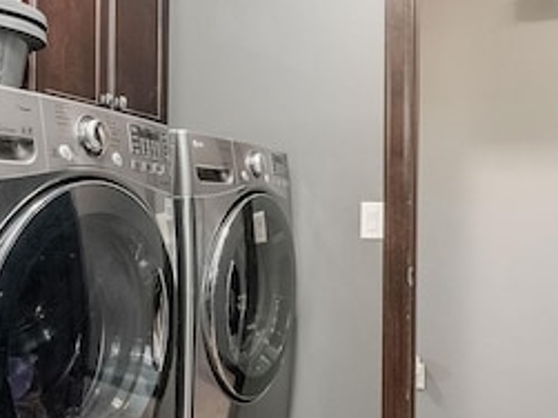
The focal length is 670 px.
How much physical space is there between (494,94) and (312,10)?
127cm

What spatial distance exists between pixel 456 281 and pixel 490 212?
37 centimetres

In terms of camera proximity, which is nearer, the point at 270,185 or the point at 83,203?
the point at 83,203

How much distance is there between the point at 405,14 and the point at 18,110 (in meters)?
1.43

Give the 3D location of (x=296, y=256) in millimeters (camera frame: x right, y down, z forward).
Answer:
(60, 168, 2336)

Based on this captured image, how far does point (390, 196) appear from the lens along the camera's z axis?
2201 mm

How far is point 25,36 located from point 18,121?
0.44m

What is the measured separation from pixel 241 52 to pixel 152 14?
0.34 meters

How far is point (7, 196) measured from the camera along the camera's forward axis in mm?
1120

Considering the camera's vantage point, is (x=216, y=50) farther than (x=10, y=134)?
Yes

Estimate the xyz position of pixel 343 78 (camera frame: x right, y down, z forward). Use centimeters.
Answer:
(22, -44, 229)

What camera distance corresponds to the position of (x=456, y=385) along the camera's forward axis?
325cm

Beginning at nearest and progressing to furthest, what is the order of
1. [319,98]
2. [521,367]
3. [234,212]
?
1. [234,212]
2. [319,98]
3. [521,367]

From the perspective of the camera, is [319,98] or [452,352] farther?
[452,352]

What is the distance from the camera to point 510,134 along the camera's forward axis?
318 centimetres

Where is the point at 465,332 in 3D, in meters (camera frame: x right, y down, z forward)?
(0.90, 0.60, 3.24)

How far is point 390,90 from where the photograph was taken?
2.20 metres

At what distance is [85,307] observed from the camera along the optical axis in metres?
1.32

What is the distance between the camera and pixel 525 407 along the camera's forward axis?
311 cm

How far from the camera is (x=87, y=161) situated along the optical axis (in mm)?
1307

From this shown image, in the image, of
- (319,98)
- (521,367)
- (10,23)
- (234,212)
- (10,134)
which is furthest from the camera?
(521,367)

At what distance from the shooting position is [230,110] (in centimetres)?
245

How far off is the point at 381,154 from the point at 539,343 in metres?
1.46
